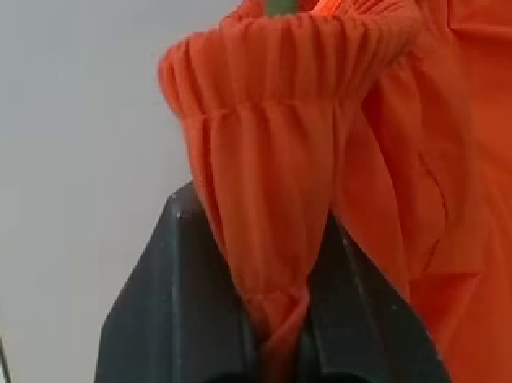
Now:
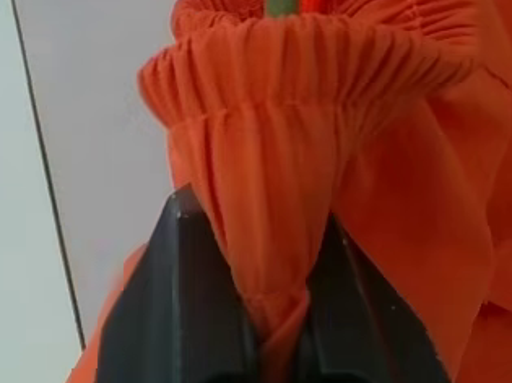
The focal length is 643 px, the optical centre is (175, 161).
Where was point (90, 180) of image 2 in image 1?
[10, 247]
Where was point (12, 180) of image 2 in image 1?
out of view
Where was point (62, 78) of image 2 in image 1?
out of view
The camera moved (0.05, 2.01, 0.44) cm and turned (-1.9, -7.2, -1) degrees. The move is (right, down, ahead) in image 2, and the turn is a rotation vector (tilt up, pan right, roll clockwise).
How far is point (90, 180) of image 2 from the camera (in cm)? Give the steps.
In image 1: (10, 247)
Lens distortion: small
Corrected for the turn = (10, 247) rotated by (1.9, 7.2, 1) degrees = (93, 221)
Parallax in y = 221 - 180 = 41 px
Pixels from centre = 221 - 161 = 60 px
Depth = (focal length · move down - pixels from centre · move ahead) / parallax = (643 · 2.01 - 60 · 0.44) / 41 = (1292.43 - 26.4) / 41 = 1266.03 / 41 = 30.9 cm
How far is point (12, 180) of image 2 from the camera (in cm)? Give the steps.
In image 1: out of view, so can't triangulate
Estimated depth ≈ 33.9 cm
